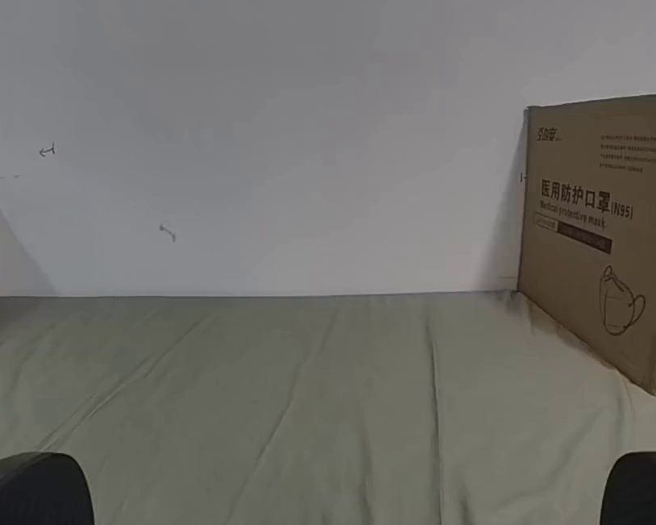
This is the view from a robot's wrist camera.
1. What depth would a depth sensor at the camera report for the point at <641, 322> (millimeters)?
approx. 671 mm
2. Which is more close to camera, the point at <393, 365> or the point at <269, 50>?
the point at <393, 365>
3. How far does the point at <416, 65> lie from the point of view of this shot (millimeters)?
approx. 1039 mm
